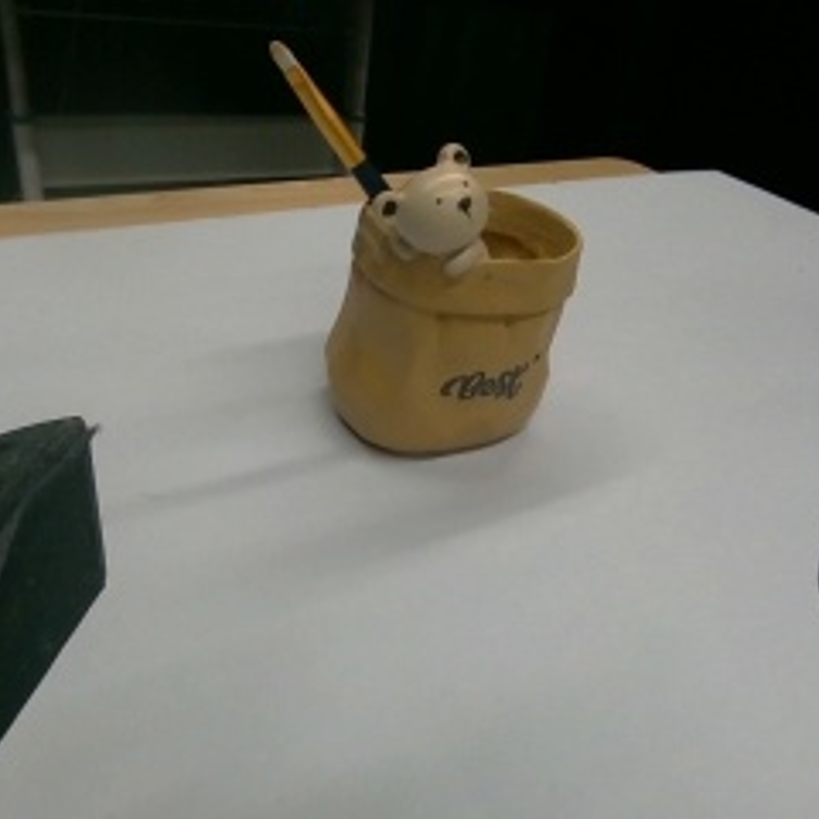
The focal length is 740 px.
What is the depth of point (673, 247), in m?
0.479
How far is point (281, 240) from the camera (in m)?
0.408
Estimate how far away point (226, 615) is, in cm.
20.1
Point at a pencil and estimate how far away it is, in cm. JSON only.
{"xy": [332, 127], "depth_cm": 23.5}
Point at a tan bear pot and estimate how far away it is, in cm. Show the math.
Pixel: (438, 346)
Endpoints: (346, 294), (547, 347)
Apparent size = √((547 − 346)² + (347 − 294)²) = 208 px
True size ≈ 7.2 cm
Distance = focal length × true size ÷ apparent size = 740 × 7.2 ÷ 208 = 25.6 cm
